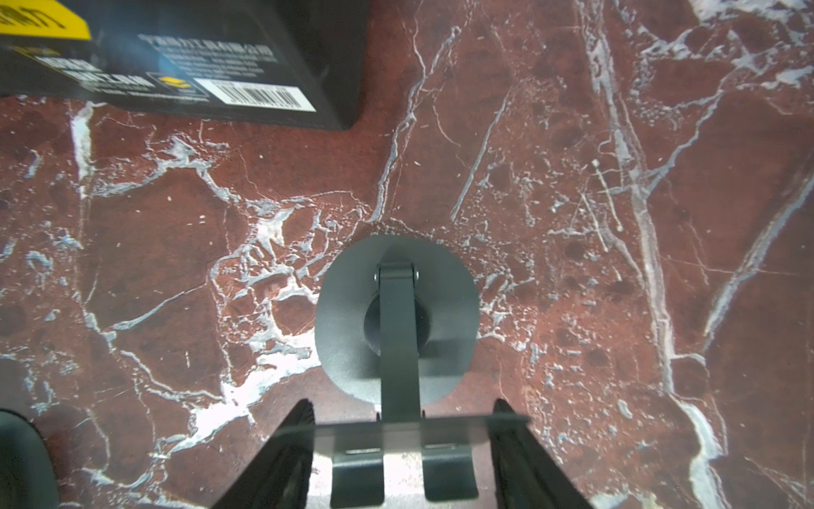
Question: Distance, please: fingertips to the phone stand at (352, 334). (in centimeters) Answer in JSON.
Answer: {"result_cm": 6}

